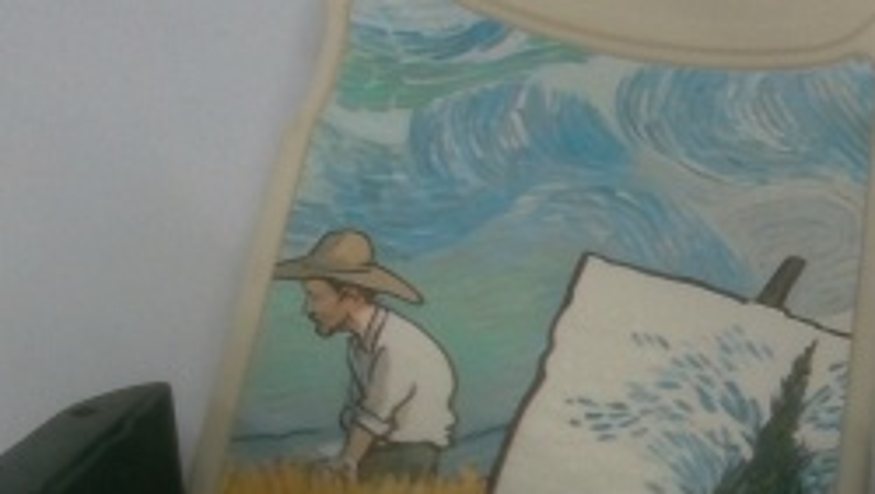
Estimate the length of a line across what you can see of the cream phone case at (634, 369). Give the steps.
Real span ≈ 8.4 cm
Opposite edges: (239, 333), (873, 391)
Apparent span = √((873 − 239)² + (391 − 333)²) = 637 px
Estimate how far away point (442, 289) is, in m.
0.095
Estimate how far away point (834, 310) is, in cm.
9.7
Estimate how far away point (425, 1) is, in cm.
10.6
